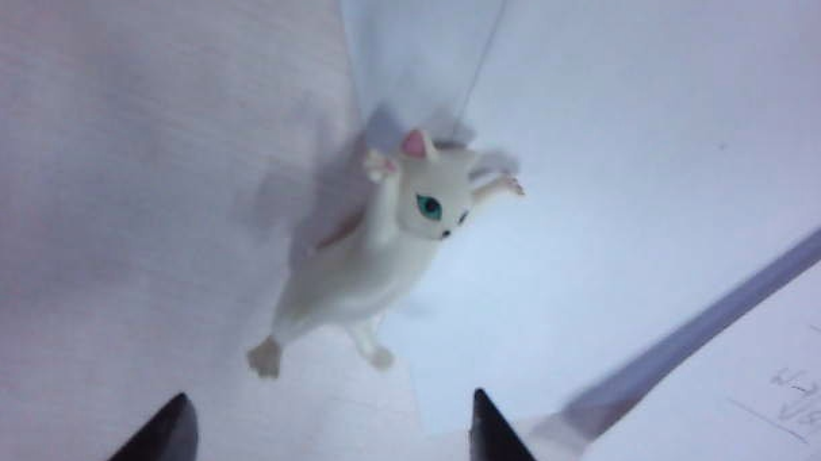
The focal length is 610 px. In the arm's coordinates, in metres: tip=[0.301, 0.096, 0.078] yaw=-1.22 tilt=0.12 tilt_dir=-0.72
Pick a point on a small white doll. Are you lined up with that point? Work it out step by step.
Small white doll: at (344, 287)
Spot straight below the gripper: (338, 278)
Offset right in the picture ≈ 0.002 m
Offset up in the picture ≈ -0.002 m
Picture right, in the arm's axes = (cos(yaw), sin(yaw)) = (cos(-1.22), sin(-1.22)) = (0.344, -0.939)
Picture up, in the arm's axes = (-sin(yaw), cos(yaw)) = (0.939, 0.344)
Move = offset right × picture right + offset up × picture up = 0.002 × (0.344, -0.939) + (-0.002) × (0.939, 0.344) = (-0.001, -0.003) m
New position = tip + move = (0.301, 0.096) + (-0.001, -0.003) = (0.300, 0.093) m
Length of the move = √((-0.001)² + (-0.003)²) = 0.003 m
Lined up (within 0.02 m)? 0.003 < 0.02, so yes
